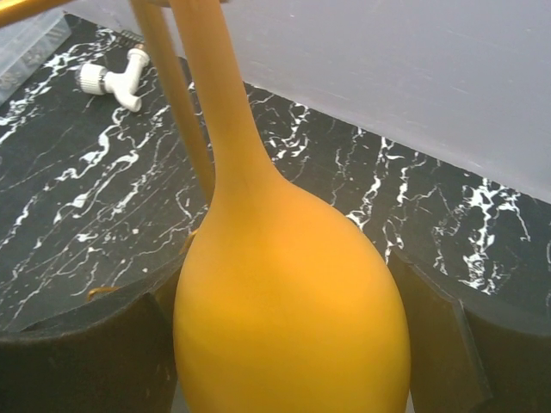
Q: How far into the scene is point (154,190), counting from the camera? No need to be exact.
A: 45 cm
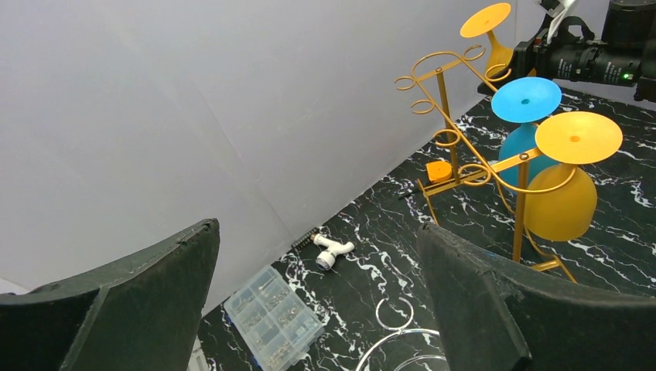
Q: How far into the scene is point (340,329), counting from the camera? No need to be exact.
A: 65 cm
